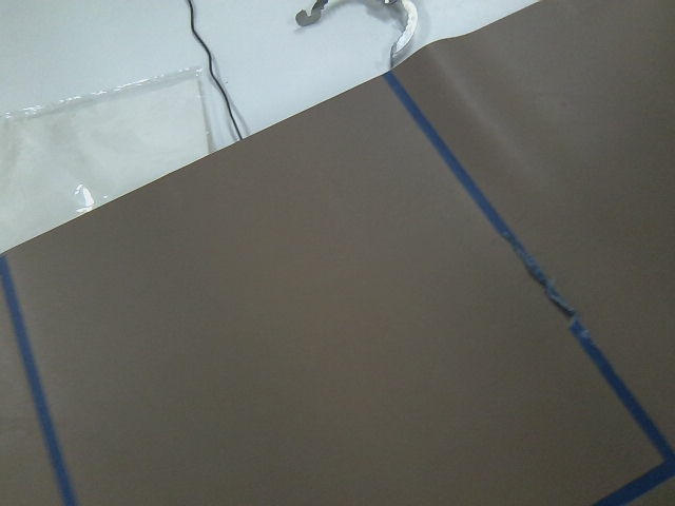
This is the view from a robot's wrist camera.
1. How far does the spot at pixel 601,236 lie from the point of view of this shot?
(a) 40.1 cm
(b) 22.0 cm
(a)
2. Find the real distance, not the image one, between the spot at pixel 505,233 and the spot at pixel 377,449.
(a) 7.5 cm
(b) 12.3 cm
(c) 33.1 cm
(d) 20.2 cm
(d)
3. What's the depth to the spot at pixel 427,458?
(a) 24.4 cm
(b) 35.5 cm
(b)
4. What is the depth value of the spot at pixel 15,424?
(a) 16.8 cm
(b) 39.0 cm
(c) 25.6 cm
(b)
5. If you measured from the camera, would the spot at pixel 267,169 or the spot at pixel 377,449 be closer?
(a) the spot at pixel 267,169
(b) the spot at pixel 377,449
(b)
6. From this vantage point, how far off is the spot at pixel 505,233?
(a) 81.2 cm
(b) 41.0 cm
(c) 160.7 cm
(b)
